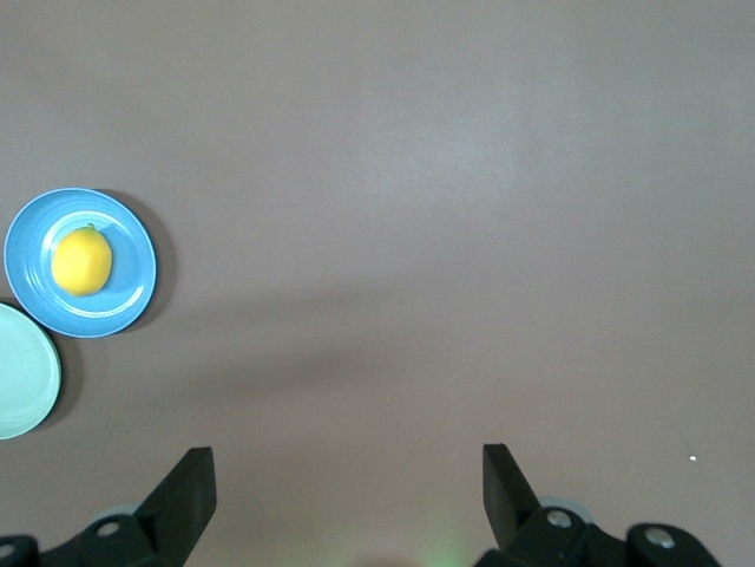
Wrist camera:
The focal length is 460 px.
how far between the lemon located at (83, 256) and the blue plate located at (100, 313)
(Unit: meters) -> 0.098 m.
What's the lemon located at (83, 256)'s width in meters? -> 0.079 m.
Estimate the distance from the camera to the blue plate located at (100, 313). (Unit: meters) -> 0.624 m.
